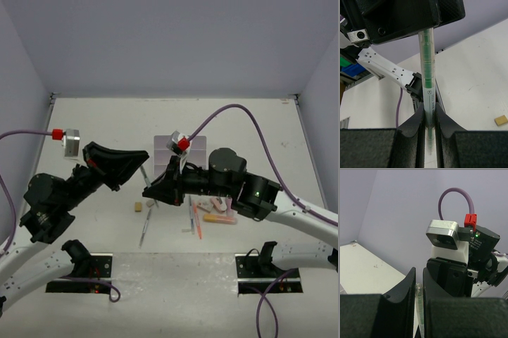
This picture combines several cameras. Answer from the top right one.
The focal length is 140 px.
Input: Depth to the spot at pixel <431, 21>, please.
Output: It's about 3 inches away.
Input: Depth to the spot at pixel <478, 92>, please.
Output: It's about 19 inches away.
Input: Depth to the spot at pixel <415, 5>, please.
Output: It's about 3 inches away.
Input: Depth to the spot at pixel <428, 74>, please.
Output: It's about 4 inches away.
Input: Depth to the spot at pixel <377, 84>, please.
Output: It's about 30 inches away.
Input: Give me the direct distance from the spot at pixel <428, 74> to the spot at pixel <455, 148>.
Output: Close to 3 inches.
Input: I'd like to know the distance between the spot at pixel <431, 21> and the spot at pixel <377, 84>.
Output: That's roughly 29 inches.
